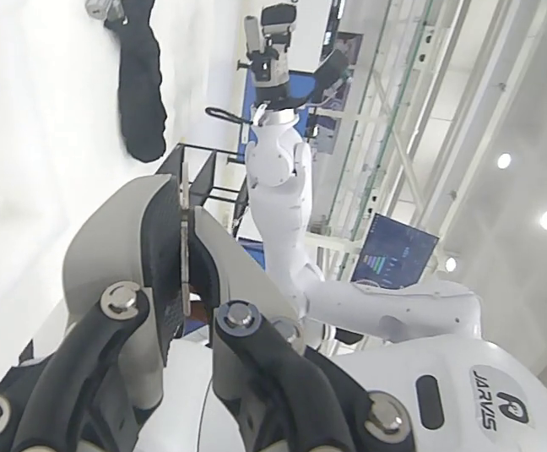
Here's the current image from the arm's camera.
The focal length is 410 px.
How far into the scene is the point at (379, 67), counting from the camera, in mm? Its depth is about 5396 mm.
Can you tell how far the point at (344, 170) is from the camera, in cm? That's 610.3 cm.
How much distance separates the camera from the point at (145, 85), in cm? Estimated at 41.2 cm.
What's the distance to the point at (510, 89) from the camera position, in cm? 462.7 cm, roughly.
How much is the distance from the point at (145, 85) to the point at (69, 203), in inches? I'd say 6.1 in.
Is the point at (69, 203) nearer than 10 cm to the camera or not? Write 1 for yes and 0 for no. 0
